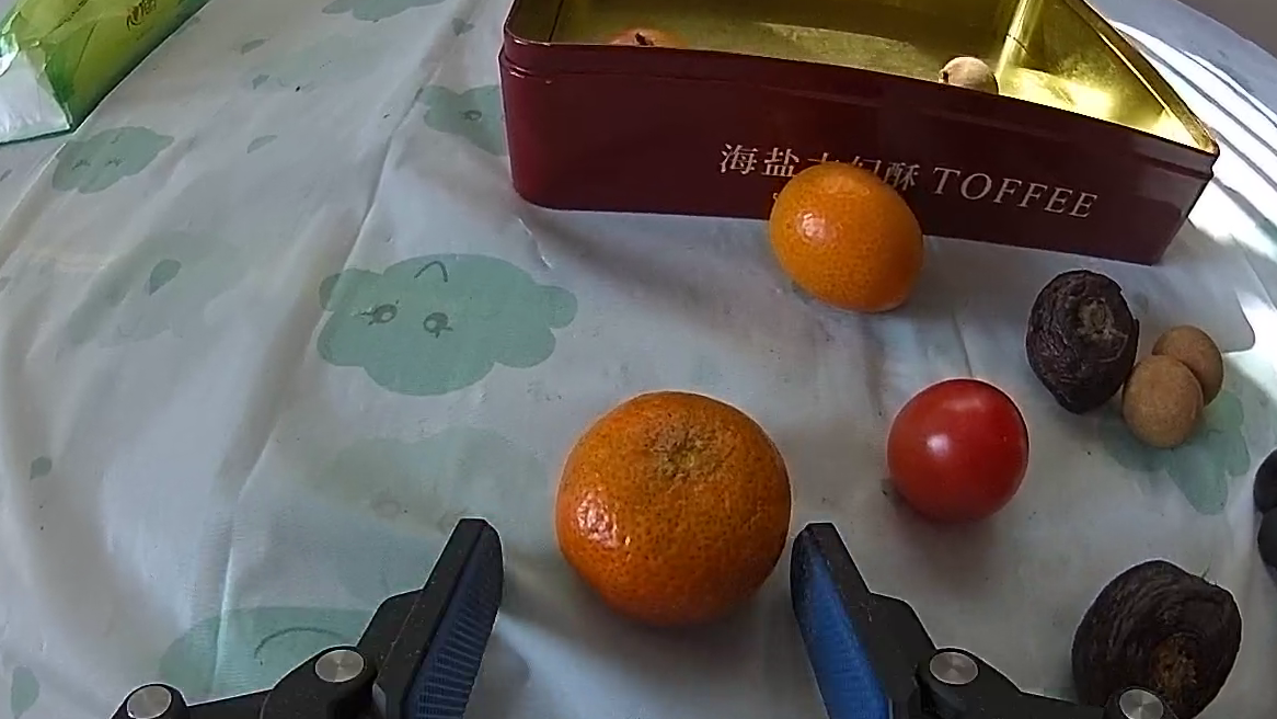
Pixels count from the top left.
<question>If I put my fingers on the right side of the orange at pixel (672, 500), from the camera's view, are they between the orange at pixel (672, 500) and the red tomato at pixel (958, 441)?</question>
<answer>yes</answer>
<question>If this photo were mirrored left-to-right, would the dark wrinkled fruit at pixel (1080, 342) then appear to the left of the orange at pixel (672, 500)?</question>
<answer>yes</answer>
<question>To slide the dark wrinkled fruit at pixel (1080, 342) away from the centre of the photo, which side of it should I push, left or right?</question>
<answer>left</answer>
